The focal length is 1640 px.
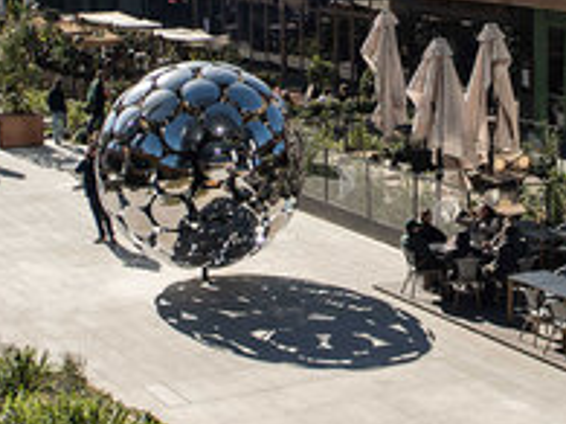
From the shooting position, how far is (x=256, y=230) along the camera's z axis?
20.4 meters

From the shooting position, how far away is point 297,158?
66.5ft

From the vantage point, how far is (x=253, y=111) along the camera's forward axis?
19633 millimetres

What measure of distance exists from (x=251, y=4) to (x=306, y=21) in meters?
3.80

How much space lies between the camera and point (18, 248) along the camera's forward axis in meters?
23.9

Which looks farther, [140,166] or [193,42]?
[193,42]

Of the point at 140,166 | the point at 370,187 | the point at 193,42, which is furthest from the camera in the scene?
the point at 193,42

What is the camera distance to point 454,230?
21.9 meters

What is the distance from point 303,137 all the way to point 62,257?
4346 mm

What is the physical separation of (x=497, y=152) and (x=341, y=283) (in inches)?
257

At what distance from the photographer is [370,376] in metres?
17.4

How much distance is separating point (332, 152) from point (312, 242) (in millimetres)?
2200

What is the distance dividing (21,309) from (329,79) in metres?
17.5

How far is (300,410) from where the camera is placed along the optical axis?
16.4 metres

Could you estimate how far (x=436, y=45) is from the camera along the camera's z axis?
2359cm

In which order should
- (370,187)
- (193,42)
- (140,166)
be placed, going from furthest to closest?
(193,42) → (370,187) → (140,166)

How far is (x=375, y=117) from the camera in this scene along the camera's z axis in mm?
27043

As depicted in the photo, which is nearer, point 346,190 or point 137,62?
point 346,190

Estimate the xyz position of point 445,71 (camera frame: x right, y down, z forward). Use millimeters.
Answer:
(2333, -2024, 23420)

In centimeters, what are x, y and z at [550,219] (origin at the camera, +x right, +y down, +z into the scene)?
(360, 10, 2187)

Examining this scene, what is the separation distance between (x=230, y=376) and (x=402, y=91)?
33.0 feet

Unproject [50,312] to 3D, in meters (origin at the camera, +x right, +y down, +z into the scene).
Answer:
(-2.80, 1.21, 20.39)
